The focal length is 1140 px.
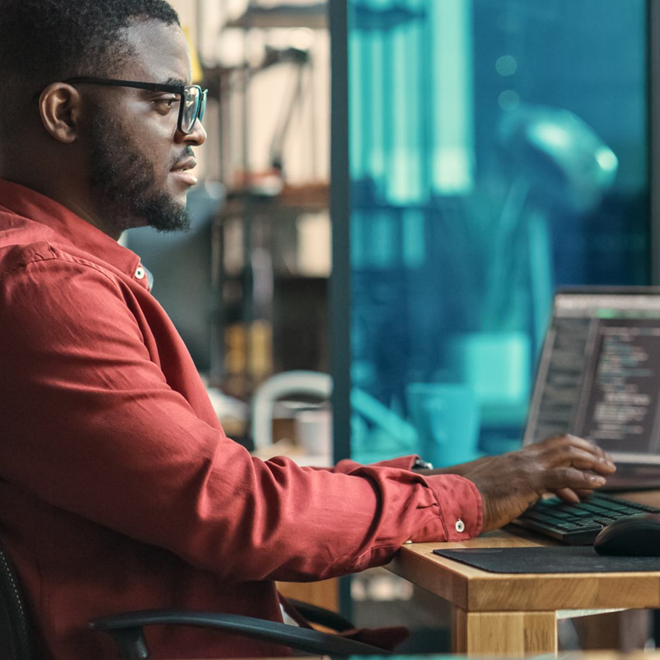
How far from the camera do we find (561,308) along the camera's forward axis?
7.97 ft

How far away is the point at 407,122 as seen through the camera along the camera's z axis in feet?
9.34

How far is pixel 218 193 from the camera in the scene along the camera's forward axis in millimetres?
4652

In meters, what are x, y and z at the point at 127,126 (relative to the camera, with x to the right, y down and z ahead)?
(-0.28, -0.29, 1.61)

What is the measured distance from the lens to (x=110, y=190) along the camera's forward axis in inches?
63.3

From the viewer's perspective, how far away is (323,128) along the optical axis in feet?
11.1

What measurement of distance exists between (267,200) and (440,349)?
6.28 feet

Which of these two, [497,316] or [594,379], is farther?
[497,316]

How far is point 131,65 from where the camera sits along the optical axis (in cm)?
161

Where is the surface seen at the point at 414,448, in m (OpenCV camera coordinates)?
(0.21, 0.30, 2.83)

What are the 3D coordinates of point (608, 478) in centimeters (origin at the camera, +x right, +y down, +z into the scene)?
(51, 27, 206)

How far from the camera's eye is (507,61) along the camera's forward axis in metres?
2.88

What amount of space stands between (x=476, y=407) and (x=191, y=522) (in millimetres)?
1641

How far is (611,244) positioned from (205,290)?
1207 millimetres

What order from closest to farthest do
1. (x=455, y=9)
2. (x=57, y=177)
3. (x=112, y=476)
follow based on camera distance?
(x=112, y=476) → (x=57, y=177) → (x=455, y=9)

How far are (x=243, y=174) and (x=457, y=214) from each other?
202cm

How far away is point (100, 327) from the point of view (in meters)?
1.33

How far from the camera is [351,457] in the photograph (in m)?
2.81

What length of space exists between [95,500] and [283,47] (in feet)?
11.3

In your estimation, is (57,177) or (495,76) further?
(495,76)

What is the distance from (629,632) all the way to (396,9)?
1.58 m

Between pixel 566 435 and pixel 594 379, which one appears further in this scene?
pixel 594 379

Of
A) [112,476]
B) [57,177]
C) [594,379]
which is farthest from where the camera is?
[594,379]
